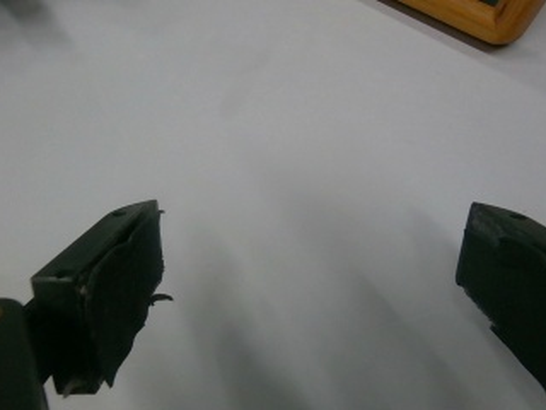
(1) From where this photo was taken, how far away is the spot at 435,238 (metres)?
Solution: 0.136 m
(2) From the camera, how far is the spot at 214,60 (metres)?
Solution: 0.205 m
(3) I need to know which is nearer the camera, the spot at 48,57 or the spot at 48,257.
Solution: The spot at 48,257
